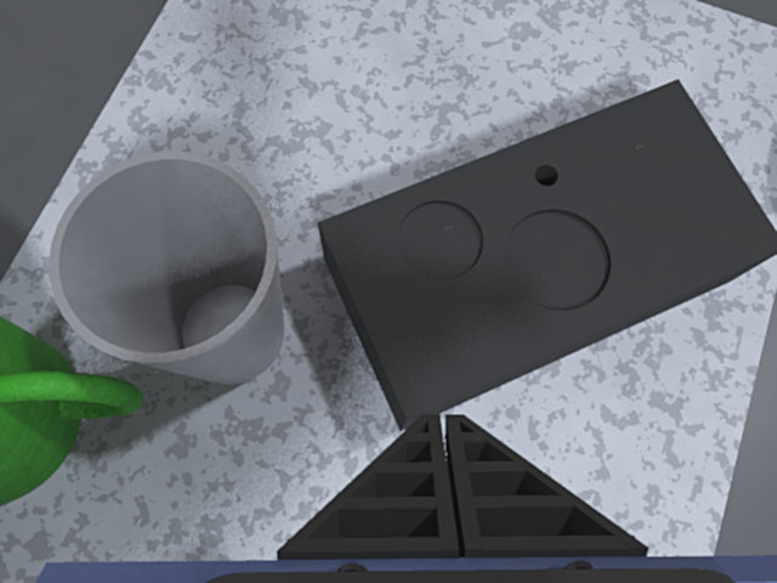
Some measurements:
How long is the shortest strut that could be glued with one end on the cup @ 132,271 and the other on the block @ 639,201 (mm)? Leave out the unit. 24
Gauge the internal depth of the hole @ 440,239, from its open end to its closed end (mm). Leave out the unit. 3
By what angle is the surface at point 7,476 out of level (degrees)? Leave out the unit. 89
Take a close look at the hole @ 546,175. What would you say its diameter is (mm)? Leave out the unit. 10
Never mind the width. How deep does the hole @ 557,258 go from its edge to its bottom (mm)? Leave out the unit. 4
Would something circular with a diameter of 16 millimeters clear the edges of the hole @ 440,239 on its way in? yes
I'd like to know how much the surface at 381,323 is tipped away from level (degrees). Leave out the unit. 0
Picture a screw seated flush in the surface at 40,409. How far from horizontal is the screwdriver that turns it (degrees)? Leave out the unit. 1
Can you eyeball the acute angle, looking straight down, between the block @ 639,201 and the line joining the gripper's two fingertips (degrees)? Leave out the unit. 23
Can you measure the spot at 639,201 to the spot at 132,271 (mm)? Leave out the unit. 209
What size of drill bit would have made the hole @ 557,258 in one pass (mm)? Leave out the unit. 45
